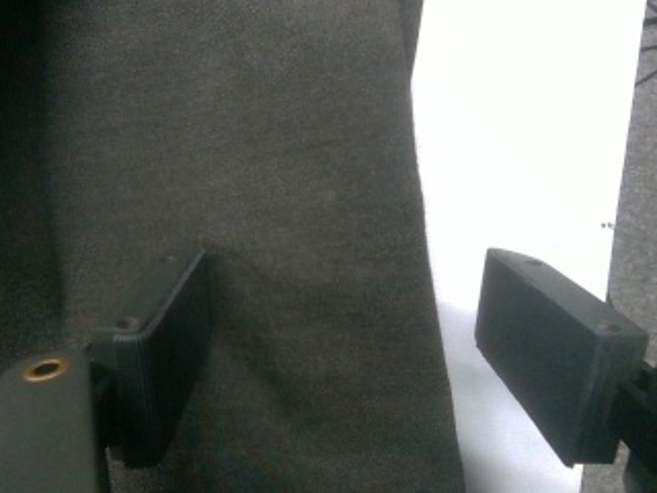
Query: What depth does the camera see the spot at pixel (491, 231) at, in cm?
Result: Close to 14.0 cm.
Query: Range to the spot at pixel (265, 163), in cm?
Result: The depth is 12.2 cm.
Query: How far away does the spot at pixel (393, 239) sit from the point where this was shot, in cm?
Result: 11.2 cm.
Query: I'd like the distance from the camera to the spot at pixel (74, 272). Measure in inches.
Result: I'd estimate 5.3 in.
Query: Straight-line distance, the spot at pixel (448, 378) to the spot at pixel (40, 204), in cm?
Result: The distance is about 13.5 cm.
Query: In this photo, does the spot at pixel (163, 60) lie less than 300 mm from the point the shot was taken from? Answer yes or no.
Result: Yes.
